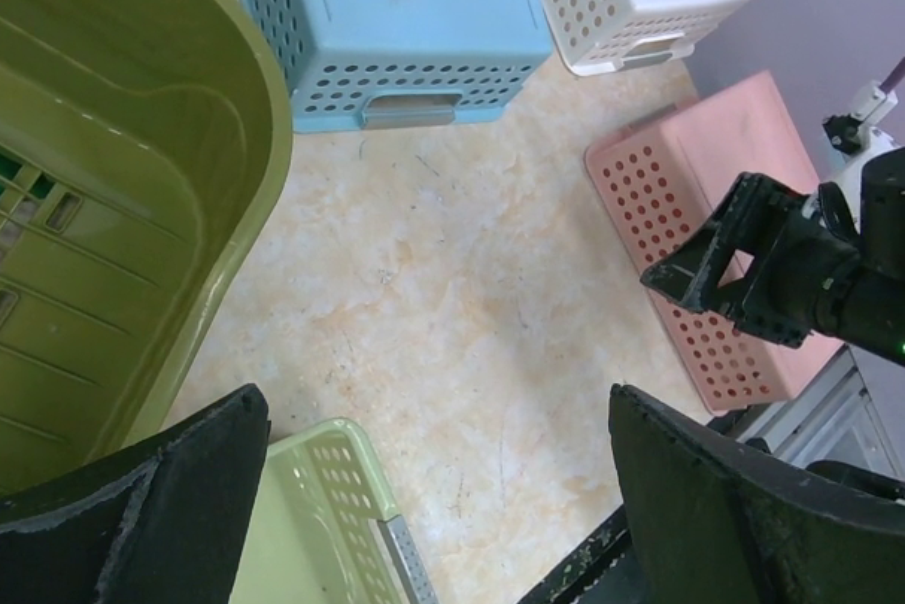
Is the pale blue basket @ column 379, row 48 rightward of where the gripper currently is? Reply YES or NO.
NO
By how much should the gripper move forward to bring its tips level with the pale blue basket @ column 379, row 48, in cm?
28.6 centimeters
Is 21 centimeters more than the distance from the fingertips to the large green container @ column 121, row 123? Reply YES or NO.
NO
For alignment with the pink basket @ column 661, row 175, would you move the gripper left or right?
Right
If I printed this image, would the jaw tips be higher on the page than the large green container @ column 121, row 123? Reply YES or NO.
NO
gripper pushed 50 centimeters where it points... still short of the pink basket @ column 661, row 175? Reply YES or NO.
NO
